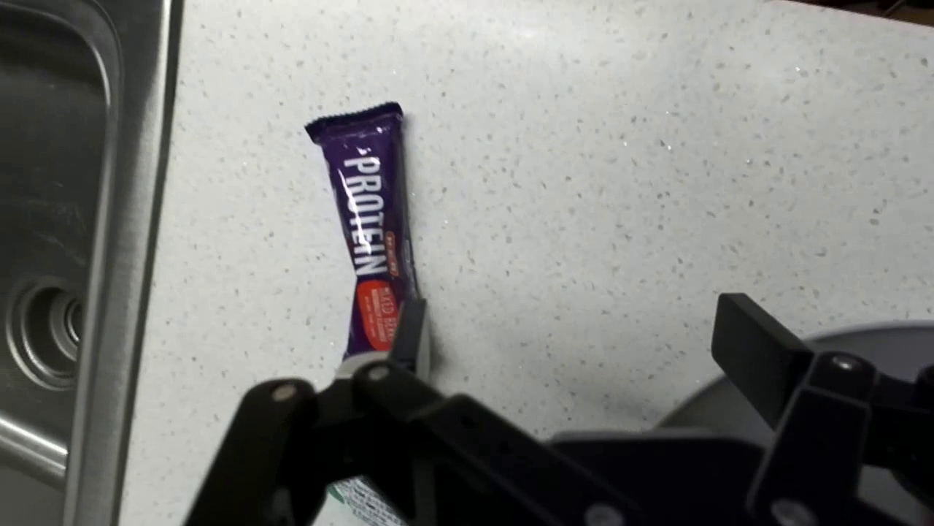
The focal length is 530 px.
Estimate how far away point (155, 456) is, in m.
0.341
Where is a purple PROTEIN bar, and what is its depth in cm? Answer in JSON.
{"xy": [358, 137], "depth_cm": 26.0}
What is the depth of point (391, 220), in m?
0.262
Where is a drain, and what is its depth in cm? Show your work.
Pixel: (44, 316)
Edges: (37, 383), (49, 282)
Apparent size = √((49 − 37)² + (383 − 282)²) = 102 px
Real size ≈ 10.5 cm
Depth = focal length × real size ÷ apparent size = 530 × 10.5 ÷ 102 = 54.6 cm
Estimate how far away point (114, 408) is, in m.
0.340
